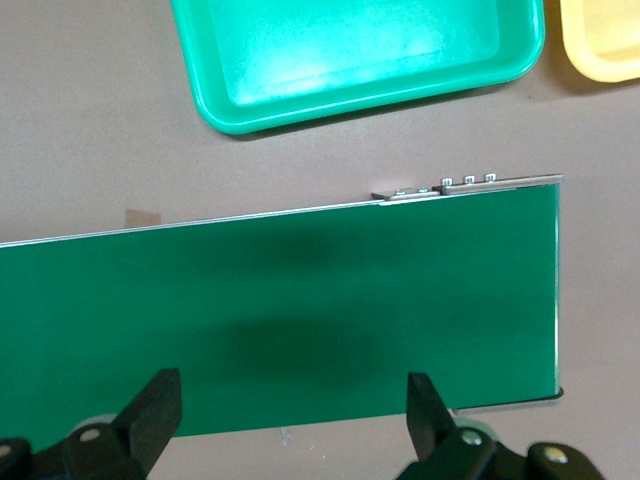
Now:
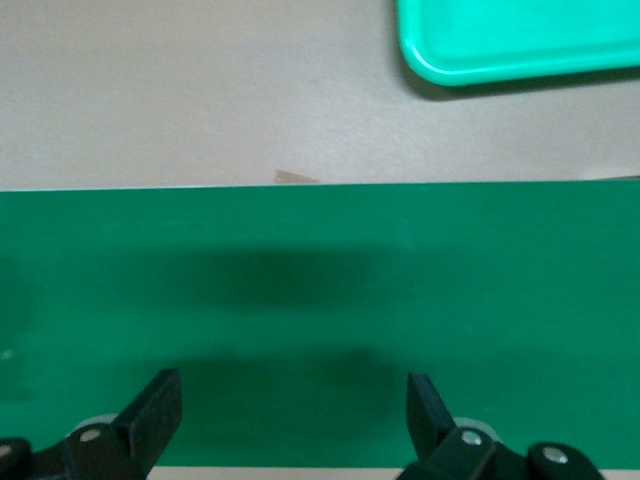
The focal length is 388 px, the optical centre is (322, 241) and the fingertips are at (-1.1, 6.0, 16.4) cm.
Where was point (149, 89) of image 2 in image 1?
[10, 153]
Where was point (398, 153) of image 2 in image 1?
[220, 185]
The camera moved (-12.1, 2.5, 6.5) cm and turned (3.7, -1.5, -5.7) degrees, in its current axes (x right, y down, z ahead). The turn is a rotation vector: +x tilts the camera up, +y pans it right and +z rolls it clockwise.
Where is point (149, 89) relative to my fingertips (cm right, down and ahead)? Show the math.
Same point in image 1: (10, 153)
Lens distortion: small
Without the rotation = (10, 153) rotated by (-3.7, 1.5, 5.7) degrees = (39, 152)
Disparity in x = 39 - 149 = -110 px
Pixels from centre = 39 - 322 = -283 px
Depth = (focal length * move right - pixels from centre * move ahead) / disparity = (388 * (-12.1) - (-283) * 6.5) / (-110) = (-4694.8 - (-1839.5)) / (-110) = -2855.3 / (-110) = 26.0 cm
Right of the camera: about -11.7 cm
Down from the camera: about -10.3 cm
From the fingertips = (right, down, depth) - fingertips = (-11.7, -10.3, 26.0) - (-1.1, 6.0, 16.4) = (-10.6, -16.3, 9.6) cm
Is that point where the fingertips would close? no
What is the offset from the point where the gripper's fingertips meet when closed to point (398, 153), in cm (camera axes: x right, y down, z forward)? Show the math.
Same point in image 1: (220, 185)
Lens distortion: small
Without the rotation = (220, 185) rotated by (-3.7, 1.5, 5.7) degrees = (236, 201)
Disparity in x = 236 - 398 = -162 px
Pixels from centre = 236 - 322 = -86 px
Depth = (focal length * move right - pixels from centre * move ahead) / disparity = (388 * (-12.1) - (-86) * 6.5) / (-162) = (-4694.8 - (-559)) / (-162) = -4135.8 / (-162) = 25.5 cm
Right of the camera = (x - centre x) * depth / focal length = (398 - 322) * 25.5 / 388 = 5.0 cm
Down from the camera = (y - centre y) * depth / focal length = (153 - 241) * 25.5 / 388 = -5.8 cm
From the fingertips = (right, down, depth) - fingertips = (5.0, -5.8, 25.5) - (-1.1, 6.0, 16.4) = (6.1, -11.8, 9.1) cm
Is that point where the fingertips would close? no
